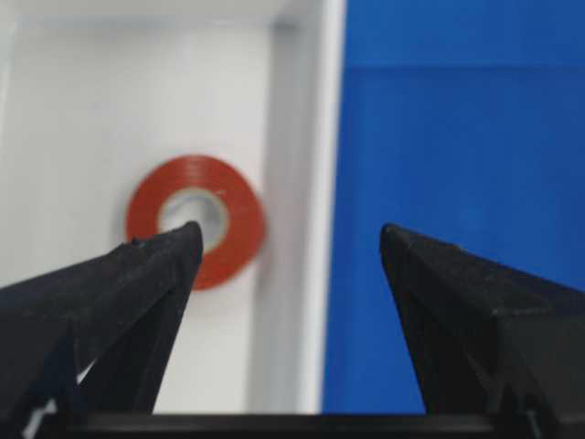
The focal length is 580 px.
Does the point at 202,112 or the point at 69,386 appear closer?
the point at 69,386

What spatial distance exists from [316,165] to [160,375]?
18.0 cm

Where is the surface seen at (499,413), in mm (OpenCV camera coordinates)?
(34, 31, 92)

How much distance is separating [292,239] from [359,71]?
108 millimetres

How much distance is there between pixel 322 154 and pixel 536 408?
21.9 centimetres

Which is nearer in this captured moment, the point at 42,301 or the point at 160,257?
the point at 42,301

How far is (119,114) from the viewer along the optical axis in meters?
0.35

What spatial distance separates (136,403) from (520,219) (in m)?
0.26

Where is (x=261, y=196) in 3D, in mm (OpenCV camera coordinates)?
(-12, -11, 333)

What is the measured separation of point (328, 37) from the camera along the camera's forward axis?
0.30m

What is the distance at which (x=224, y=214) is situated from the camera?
31.3cm

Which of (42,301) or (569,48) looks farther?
(569,48)

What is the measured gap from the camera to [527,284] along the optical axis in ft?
0.35

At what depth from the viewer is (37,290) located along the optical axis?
0.10 metres

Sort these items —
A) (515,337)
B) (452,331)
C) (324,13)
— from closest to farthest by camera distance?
(515,337)
(452,331)
(324,13)

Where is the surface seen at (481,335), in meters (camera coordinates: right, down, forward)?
(0.034, 0.020, 0.099)

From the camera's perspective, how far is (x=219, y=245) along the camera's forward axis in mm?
308

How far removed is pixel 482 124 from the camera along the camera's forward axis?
328mm

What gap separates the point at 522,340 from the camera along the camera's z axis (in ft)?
0.29

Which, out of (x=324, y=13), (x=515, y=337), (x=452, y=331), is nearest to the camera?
(x=515, y=337)

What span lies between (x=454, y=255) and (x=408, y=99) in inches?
8.75

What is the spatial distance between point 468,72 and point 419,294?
0.776 ft

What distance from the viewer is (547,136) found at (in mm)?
323
